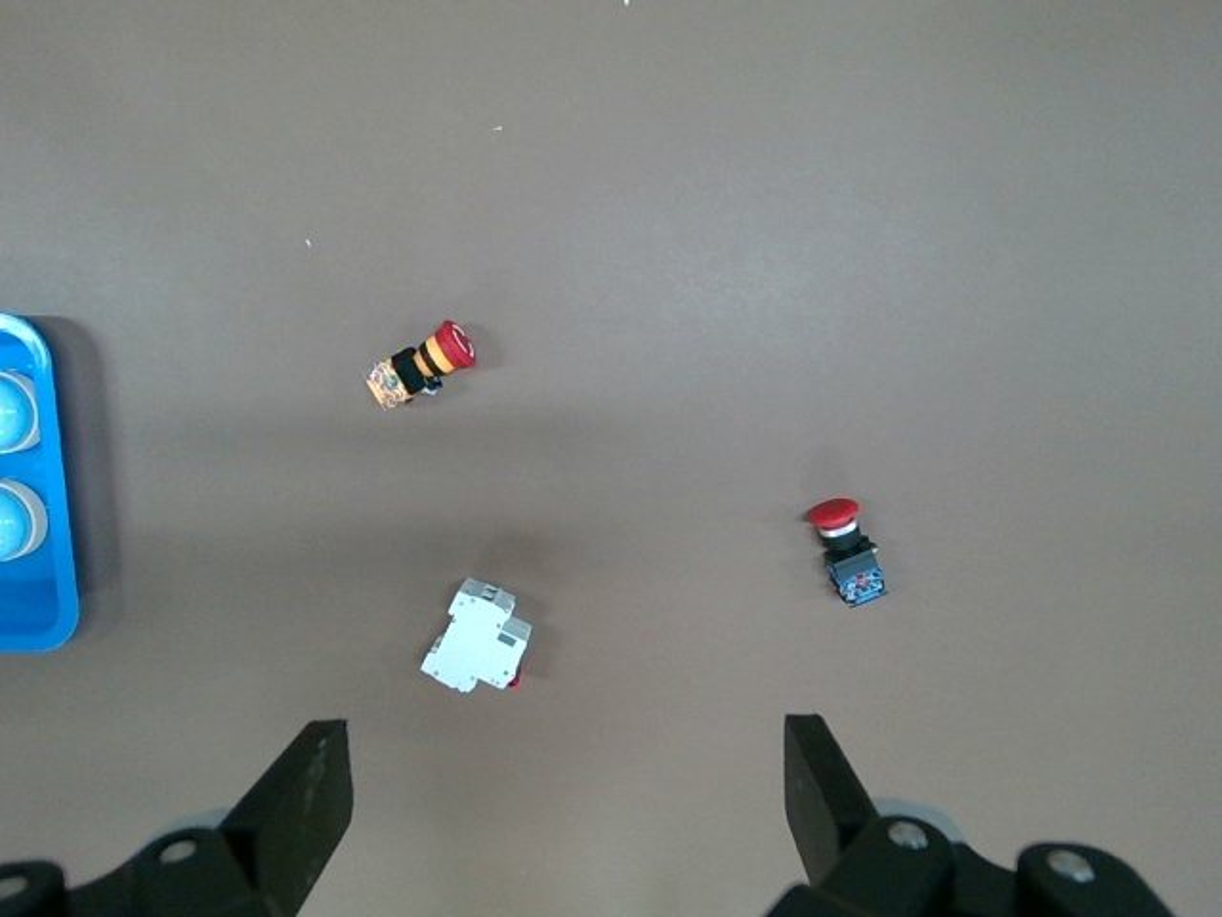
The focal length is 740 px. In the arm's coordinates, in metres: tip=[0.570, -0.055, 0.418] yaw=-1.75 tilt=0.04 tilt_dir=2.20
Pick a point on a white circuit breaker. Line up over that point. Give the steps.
White circuit breaker: at (482, 648)
Spot straight below the gripper: (612, 459)
Error right in the image ≈ -0.100 m
Error up in the image ≈ -0.141 m
Image right, in the arm's axes = (cos(yaw), sin(yaw)) = (cos(-1.75), sin(-1.75)) = (-0.178, -0.984)
Image up, in the arm's axes = (-sin(yaw), cos(yaw)) = (0.984, -0.178)
Move = error right * image right + error up * image up = -0.100 * (-0.178, -0.984) + (-0.141) * (0.984, -0.178) = (-0.121, 0.123) m
New position = tip + move = (0.570, -0.055) + (-0.121, 0.123) = (0.449, 0.068) m
Distance to move = sqrt((-0.121)^2 + 0.123^2) = 0.173 m
Lined up to begin with (within 0.02 m)? 0.173 >= 0.02, so no
